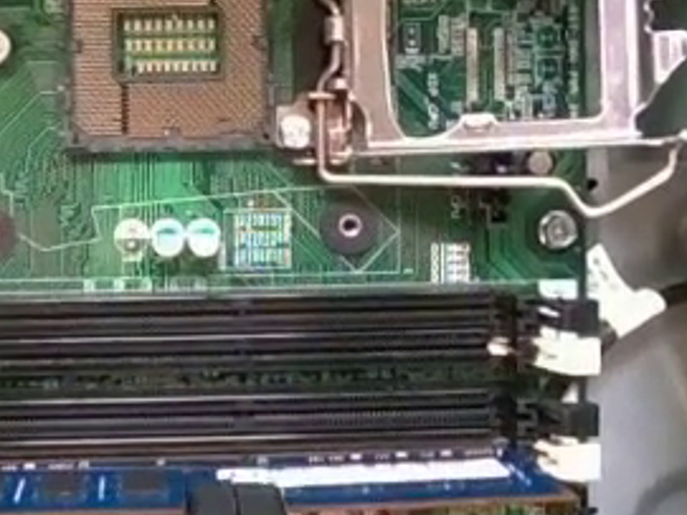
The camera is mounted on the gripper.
<question>More than 9.6 centimetres between the camera and the ram at 8,488? Reply YES or NO.</question>
<answer>YES</answer>
<question>Tell me the distance from the camera to the processor socket at 163,41. Use centimetres.</question>
<answer>That's 20 centimetres.</answer>
<question>Are the camera and point 44,97 more than 47 centimetres apart? Reply YES or NO.</question>
<answer>NO</answer>
<question>Is point 100,31 less than 8 centimetres from the camera? Reply YES or NO.</question>
<answer>NO</answer>
